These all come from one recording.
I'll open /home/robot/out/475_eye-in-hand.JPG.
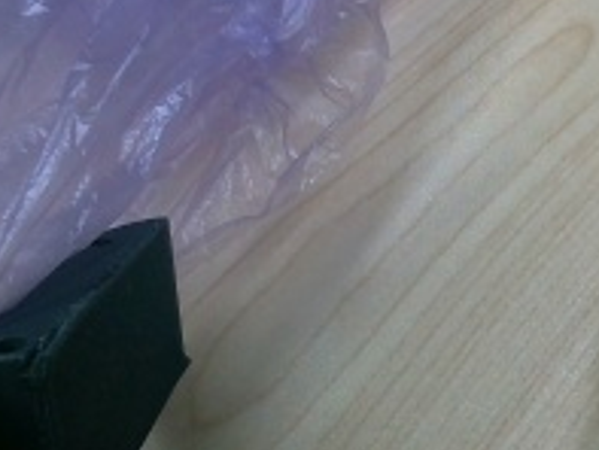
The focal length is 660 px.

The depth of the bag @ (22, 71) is 13 centimetres.
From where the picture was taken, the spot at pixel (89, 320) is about 7 centimetres away.
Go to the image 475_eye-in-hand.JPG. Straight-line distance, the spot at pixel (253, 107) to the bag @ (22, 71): 4 centimetres.
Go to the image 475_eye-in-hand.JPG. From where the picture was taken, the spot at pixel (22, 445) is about 6 centimetres away.
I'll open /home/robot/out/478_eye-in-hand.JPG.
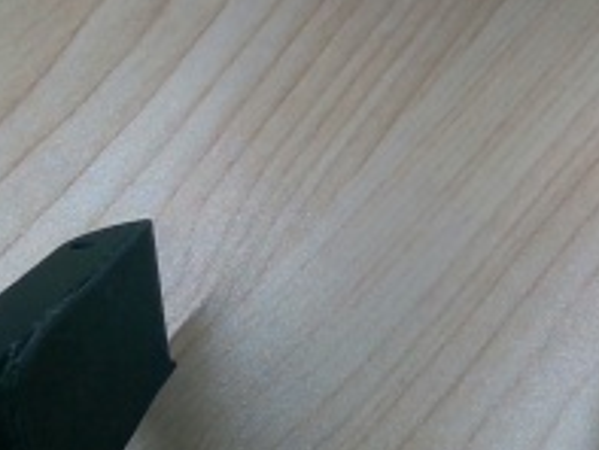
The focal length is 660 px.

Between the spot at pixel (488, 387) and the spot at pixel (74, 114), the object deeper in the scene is the spot at pixel (74, 114).
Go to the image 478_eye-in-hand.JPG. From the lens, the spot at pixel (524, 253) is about 10 centimetres away.
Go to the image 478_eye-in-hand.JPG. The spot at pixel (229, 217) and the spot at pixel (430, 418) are 5 centimetres apart.
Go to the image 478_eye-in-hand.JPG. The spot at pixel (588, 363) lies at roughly 10 centimetres from the camera.
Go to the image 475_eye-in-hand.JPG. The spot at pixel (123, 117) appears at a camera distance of 12 centimetres.
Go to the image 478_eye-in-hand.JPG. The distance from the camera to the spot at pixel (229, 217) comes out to 11 centimetres.
